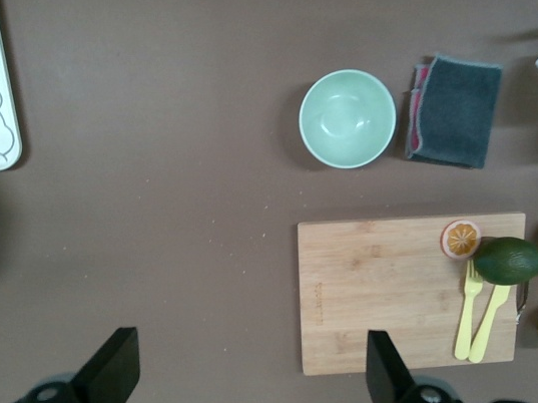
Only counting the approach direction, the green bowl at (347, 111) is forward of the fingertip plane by 14.4 inches.
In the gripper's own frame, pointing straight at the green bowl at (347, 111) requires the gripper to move up.
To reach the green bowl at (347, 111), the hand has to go right.
